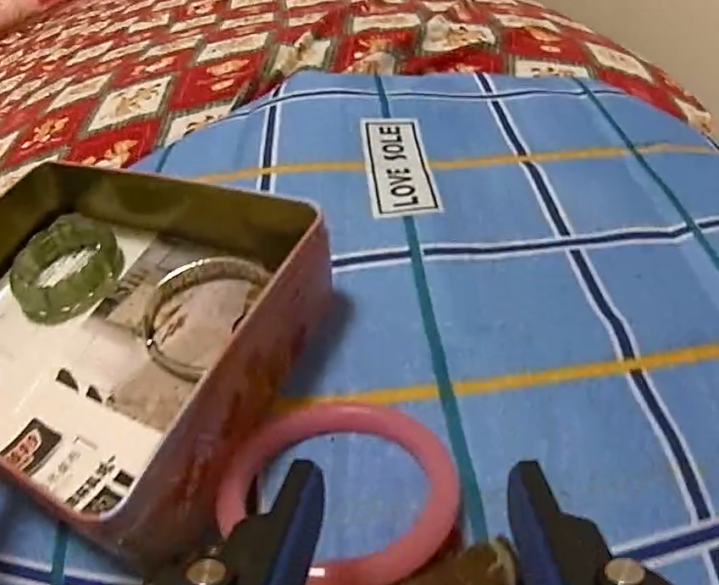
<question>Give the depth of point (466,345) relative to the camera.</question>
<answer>20.6 cm</answer>
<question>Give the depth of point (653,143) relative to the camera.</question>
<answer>29.5 cm</answer>
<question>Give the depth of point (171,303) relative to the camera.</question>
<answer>23.6 cm</answer>
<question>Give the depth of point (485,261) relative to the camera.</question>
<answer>24.0 cm</answer>
